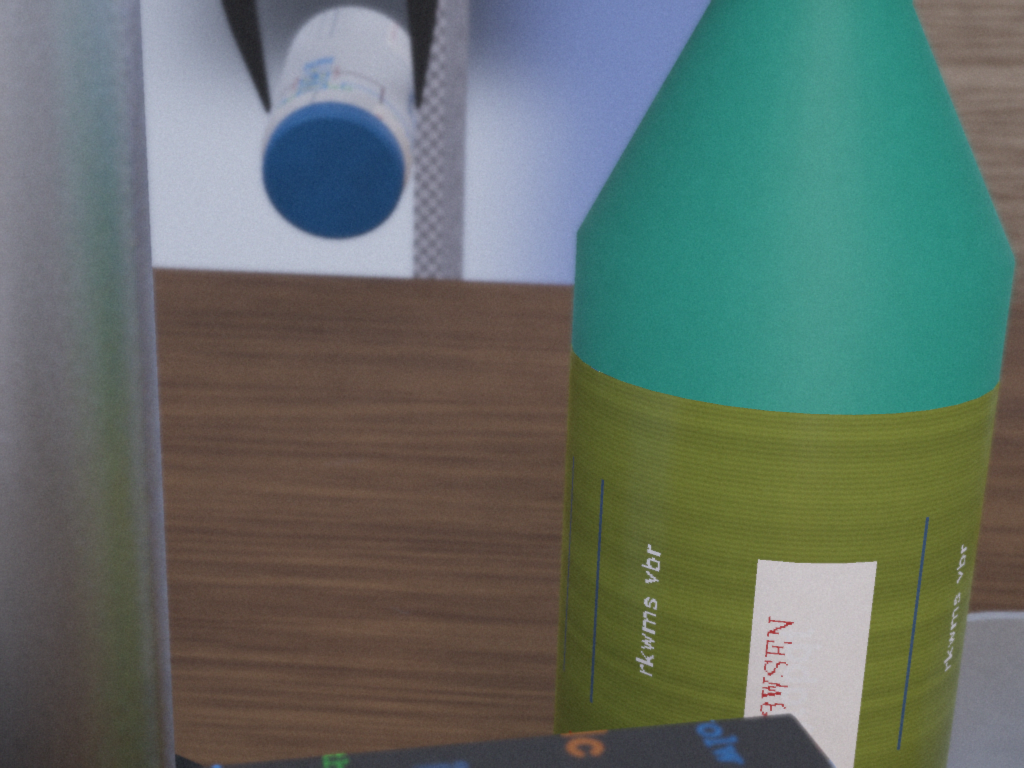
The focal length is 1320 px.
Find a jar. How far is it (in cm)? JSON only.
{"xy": [341, 126], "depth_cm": 57.5}
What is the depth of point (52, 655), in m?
0.142
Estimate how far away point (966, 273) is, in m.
0.161
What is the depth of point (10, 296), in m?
0.130
